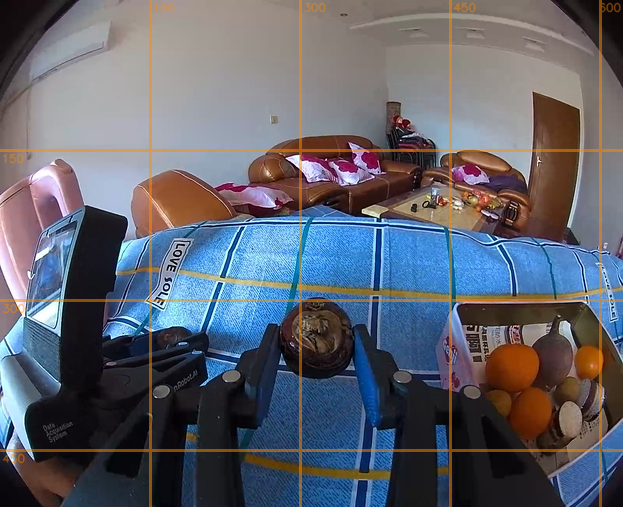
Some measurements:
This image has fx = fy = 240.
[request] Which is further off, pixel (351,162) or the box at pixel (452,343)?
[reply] Pixel (351,162)
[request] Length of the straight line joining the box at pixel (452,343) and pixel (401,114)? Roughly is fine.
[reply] 453 cm
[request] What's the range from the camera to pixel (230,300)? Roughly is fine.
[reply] 23 cm
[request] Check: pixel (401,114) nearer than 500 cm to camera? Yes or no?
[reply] Yes
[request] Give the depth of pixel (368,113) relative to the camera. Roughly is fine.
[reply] 317 cm
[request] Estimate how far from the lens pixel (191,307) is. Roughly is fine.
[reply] 22 cm
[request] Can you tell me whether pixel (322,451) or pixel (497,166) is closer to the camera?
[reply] Pixel (322,451)
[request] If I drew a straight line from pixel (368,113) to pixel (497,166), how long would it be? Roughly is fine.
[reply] 215 cm
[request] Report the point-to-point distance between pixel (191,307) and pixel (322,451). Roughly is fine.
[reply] 18 cm
